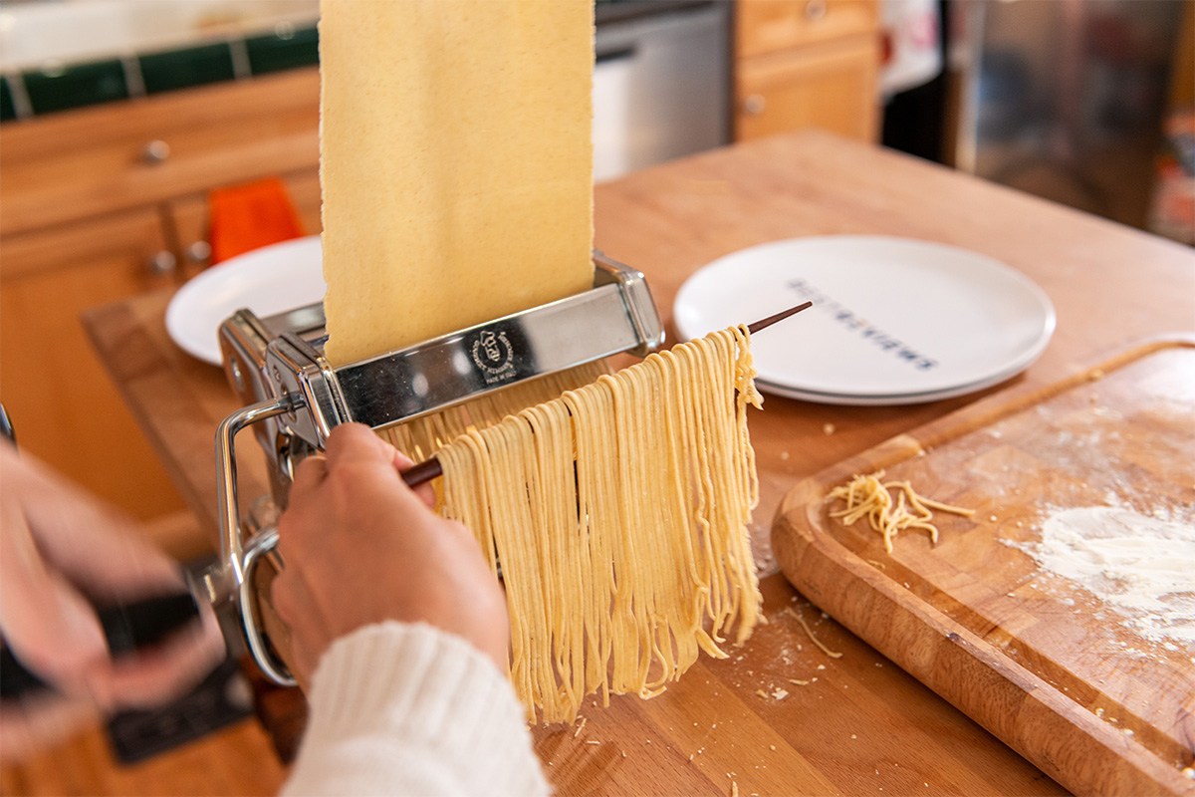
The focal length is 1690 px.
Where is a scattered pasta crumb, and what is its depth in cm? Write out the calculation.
Pixel: (889, 507)
Endpoints: (830, 495), (973, 514)
Apparent size = √((973 − 830)² + (514 − 495)²) = 144 px
Physical size ≈ 8.6 cm
Distance from the camera = focal length × physical size ÷ apparent size = 1690 × 8.6 ÷ 144 = 100.9 cm
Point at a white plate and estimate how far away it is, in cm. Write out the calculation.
Pixel: (873, 318)
Endpoints: (676, 300), (1053, 329)
Apparent size = √((1053 − 676)² + (329 − 300)²) = 378 px
Physical size ≈ 27.7 cm
Distance from the camera = focal length × physical size ÷ apparent size = 1690 × 27.7 ÷ 378 = 123.8 cm
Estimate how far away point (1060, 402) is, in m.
1.111
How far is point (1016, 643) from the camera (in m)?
0.906
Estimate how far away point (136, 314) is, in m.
1.327
